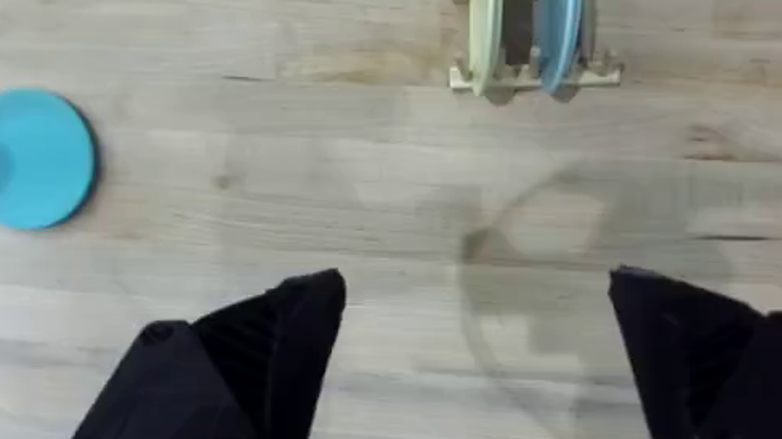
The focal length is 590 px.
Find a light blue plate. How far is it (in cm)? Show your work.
Pixel: (26, 146)
Opposite edges: (28, 90), (28, 228)
Apparent span = 228 - 90 = 138 px
True span ~ 11.3 cm
Distance from the camera = focal length * true span / apparent span = 590 * 11.3 / 138 = 48.3 cm
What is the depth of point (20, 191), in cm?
48.5
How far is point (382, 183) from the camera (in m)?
0.47
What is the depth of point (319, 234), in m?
0.47
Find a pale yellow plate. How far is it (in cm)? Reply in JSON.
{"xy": [486, 52], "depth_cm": 36.8}
